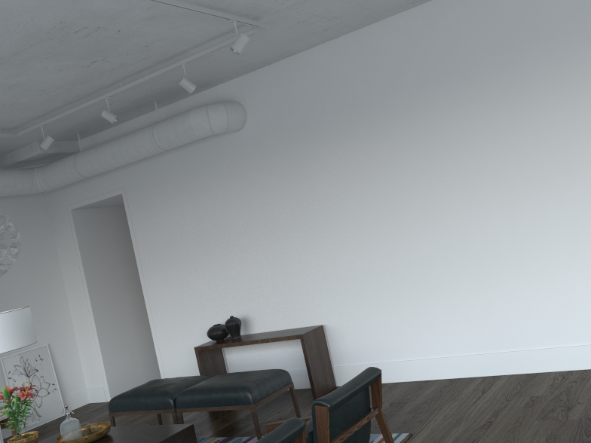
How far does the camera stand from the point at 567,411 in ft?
14.6

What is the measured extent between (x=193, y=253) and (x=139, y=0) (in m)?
3.55

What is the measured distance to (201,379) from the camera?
6.06 meters

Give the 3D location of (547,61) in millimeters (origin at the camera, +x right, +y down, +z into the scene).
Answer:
(1969, -1251, 5204)

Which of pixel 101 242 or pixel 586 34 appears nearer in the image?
pixel 586 34

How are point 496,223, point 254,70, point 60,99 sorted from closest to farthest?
1. point 496,223
2. point 60,99
3. point 254,70

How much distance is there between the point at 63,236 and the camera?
8494mm

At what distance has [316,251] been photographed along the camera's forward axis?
6.51 m

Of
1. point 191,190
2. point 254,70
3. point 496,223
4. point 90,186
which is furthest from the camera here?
point 90,186

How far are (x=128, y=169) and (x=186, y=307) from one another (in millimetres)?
1745

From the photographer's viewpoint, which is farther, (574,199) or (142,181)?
(142,181)

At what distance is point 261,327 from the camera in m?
6.97

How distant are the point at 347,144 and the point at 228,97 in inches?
57.8

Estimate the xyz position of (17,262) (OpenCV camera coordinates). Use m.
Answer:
(-3.36, 0.50, 8.08)

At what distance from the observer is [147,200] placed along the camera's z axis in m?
7.65

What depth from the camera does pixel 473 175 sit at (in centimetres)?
561

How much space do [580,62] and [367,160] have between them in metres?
1.94

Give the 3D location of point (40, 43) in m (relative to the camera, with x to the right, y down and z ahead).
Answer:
(-1.78, -1.25, 4.65)

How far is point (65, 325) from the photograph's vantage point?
8465 millimetres

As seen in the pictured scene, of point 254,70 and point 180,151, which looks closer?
point 254,70

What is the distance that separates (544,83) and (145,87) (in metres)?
3.59

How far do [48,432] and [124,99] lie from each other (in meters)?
3.74

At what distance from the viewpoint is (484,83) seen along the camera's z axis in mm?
5484
